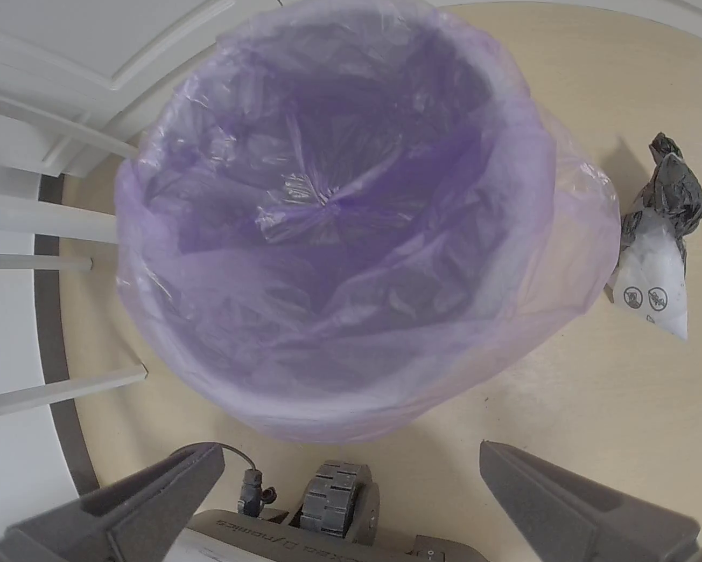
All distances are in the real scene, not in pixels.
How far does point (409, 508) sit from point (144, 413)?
598 millimetres

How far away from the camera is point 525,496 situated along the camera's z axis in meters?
0.055

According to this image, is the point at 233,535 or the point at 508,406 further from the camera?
the point at 508,406

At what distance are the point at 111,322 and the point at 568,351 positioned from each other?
0.890 meters

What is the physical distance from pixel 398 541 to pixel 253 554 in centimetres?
28.1

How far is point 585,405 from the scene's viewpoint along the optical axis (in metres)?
0.265

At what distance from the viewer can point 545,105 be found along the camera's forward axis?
0.968 ft

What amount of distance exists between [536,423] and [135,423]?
81.6 cm

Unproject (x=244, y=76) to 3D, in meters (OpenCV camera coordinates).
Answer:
(-0.068, -0.135, 0.154)

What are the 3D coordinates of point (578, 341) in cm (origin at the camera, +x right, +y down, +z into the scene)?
(27.6, 6.7, 27.6)

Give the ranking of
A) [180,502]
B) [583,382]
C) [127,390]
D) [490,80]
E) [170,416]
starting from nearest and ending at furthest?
[180,502]
[490,80]
[583,382]
[170,416]
[127,390]

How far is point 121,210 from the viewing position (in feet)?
0.448

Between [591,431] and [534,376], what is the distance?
0.118m

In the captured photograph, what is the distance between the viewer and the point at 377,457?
343 millimetres

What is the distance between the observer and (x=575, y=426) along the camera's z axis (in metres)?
0.266

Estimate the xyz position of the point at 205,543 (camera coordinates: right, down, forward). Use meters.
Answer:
(-0.135, 0.238, 0.171)

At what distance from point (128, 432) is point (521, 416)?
0.856 meters

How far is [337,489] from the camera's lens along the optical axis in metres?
0.261

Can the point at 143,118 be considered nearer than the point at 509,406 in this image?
No

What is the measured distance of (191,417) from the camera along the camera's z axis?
45.3 cm

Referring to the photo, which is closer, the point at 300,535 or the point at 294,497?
the point at 300,535

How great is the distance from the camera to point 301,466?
377 mm

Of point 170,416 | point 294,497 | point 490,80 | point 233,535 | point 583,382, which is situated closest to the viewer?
point 490,80
